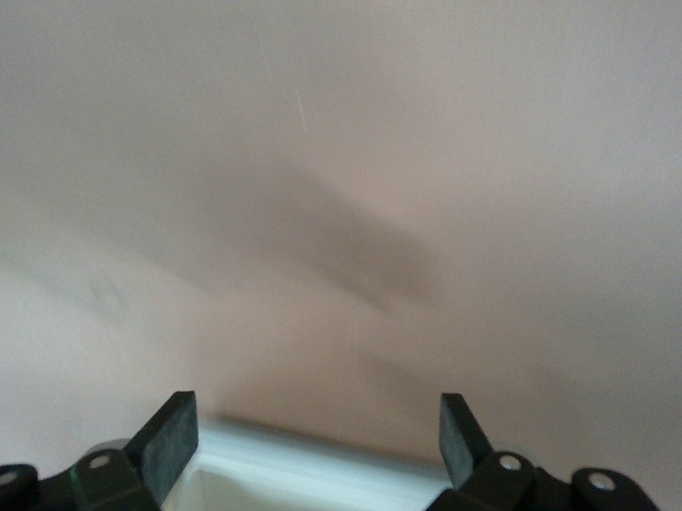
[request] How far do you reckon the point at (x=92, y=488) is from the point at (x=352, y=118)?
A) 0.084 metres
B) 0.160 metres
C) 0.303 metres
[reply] B
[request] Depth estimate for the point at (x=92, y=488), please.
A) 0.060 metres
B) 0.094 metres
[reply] B
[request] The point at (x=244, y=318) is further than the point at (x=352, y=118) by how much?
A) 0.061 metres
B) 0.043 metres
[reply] A
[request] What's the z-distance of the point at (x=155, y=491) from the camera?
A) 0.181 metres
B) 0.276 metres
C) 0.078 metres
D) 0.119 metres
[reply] D
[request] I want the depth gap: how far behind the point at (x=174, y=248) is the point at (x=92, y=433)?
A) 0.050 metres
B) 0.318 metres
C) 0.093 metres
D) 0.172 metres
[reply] C
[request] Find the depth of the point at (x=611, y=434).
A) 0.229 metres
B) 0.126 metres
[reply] A
